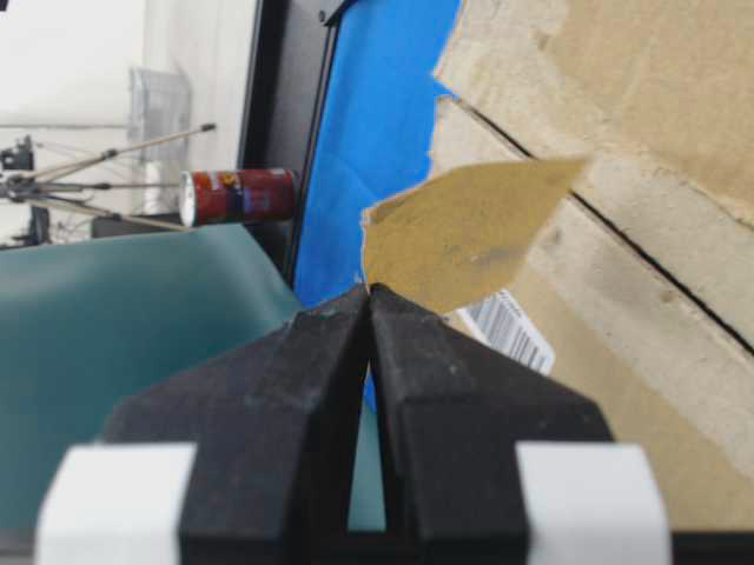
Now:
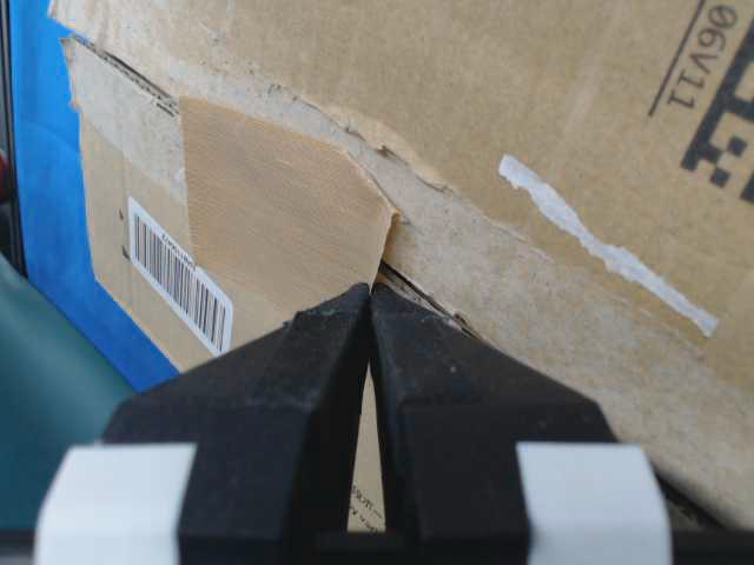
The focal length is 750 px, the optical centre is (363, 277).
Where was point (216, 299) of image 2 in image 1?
[536, 347]
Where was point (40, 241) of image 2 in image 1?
[313, 260]
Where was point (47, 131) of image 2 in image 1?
[345, 164]
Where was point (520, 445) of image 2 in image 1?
on the gripper
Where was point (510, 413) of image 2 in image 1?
on the gripper
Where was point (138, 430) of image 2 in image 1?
on the gripper
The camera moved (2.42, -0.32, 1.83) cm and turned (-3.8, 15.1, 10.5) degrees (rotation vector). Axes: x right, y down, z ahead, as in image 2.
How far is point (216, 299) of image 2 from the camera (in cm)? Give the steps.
Same point in image 1: (536, 347)
Lens distortion: small
Without the rotation = (536, 347) rotated by (3.8, -15.1, -10.5) degrees = (341, 282)
Disparity in x = 341 - 216 = 125 px
Pixels from centre = 341 - 363 = -22 px
Depth = (focal length * move right - pixels from centre * move ahead) / disparity = (750 * 2.42 - (-22) * 1.83) / 125 = (1815 - (-40.26)) / 125 = 1855.26 / 125 = 14.8 cm
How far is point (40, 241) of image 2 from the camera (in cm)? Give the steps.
Same point in image 1: (313, 260)
Lens distortion: small
Without the rotation = (313, 260) rotated by (3.8, -15.1, -10.5) degrees = (99, 237)
Disparity in x = 99 - 40 = 59 px
Pixels from centre = 99 - 363 = -264 px
Depth = (focal length * move right - pixels from centre * move ahead) / disparity = (750 * 2.42 - (-264) * 1.83) / 59 = (1815 - (-483.12)) / 59 = 2298.12 / 59 = 39.0 cm
